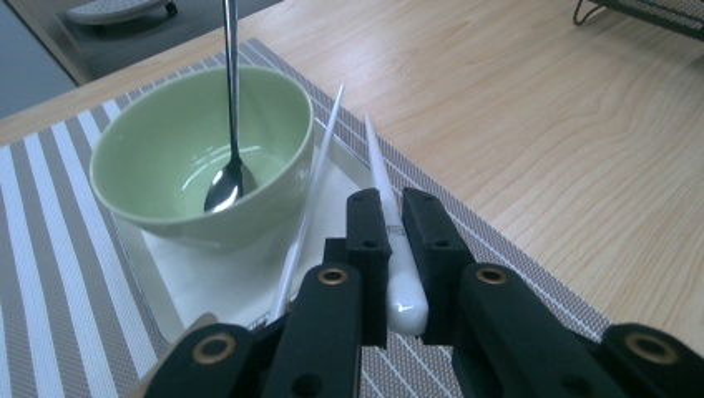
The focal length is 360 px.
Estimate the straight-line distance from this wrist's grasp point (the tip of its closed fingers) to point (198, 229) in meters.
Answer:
0.099

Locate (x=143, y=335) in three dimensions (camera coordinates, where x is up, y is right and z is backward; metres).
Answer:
(-0.077, -0.117, -0.200)

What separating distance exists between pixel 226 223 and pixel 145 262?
3.40 inches

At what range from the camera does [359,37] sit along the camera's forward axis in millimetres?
366

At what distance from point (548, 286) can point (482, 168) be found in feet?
0.296

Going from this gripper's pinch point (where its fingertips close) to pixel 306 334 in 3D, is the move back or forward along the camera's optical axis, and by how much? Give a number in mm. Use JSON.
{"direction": "back", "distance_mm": 57}

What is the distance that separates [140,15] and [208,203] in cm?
183.0

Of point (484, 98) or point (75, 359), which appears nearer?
point (75, 359)

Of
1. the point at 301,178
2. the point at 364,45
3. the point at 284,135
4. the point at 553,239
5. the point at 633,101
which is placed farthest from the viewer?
the point at 364,45

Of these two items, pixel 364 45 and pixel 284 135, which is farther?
pixel 364 45

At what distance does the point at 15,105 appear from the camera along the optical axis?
1179 millimetres

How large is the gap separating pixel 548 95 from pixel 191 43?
356mm

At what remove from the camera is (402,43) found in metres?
0.353

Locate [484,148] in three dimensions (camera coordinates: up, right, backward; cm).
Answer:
(3.7, 9.6, -26.4)

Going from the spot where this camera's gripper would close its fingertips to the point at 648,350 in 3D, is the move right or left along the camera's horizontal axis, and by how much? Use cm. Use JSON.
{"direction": "right", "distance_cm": 3.6}

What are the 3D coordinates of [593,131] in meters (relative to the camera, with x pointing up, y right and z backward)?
(0.050, 0.178, -0.264)

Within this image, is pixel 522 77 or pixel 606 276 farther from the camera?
pixel 522 77

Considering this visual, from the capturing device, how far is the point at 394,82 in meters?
0.318

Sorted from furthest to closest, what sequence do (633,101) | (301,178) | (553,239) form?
(633,101) > (553,239) > (301,178)

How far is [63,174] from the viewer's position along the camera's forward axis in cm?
28.4

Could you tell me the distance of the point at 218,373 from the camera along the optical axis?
0.173 ft

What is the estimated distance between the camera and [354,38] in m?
0.366

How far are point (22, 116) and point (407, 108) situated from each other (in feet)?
1.166

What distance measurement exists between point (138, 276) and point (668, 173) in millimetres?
339

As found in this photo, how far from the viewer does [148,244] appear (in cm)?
23.2

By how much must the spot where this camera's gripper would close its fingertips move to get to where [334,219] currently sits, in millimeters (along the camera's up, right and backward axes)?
(-6, -21, -120)

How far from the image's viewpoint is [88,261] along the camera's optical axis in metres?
0.233
